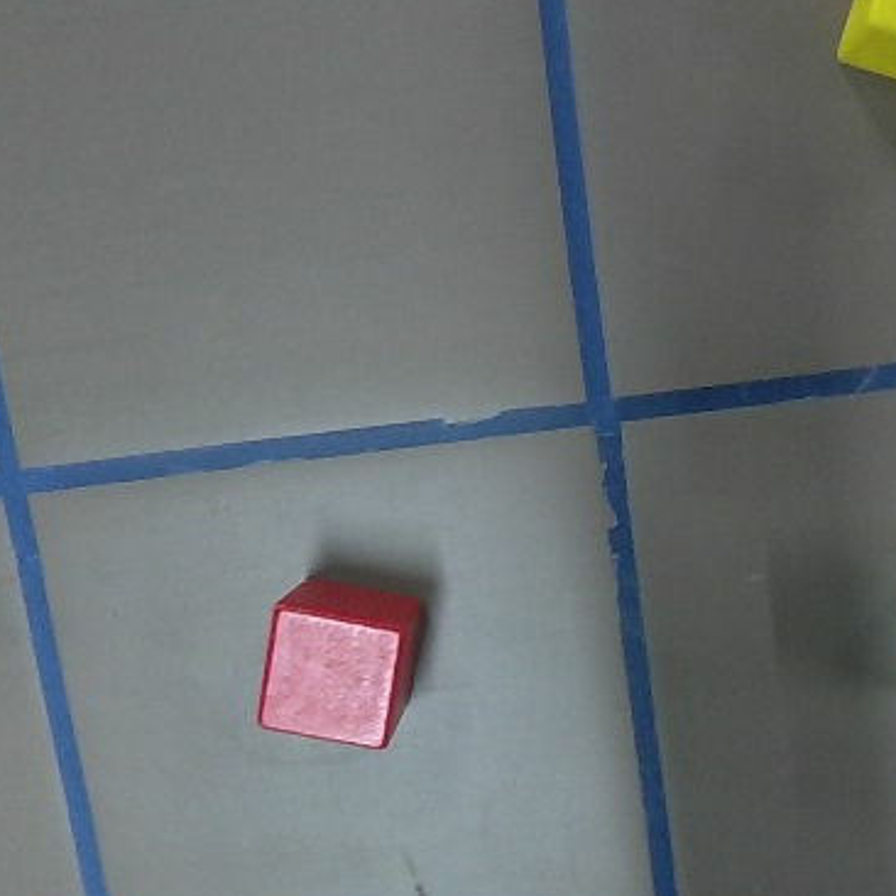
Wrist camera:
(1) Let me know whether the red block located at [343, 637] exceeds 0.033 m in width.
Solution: yes
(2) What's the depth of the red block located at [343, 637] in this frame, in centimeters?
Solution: 40.2 cm
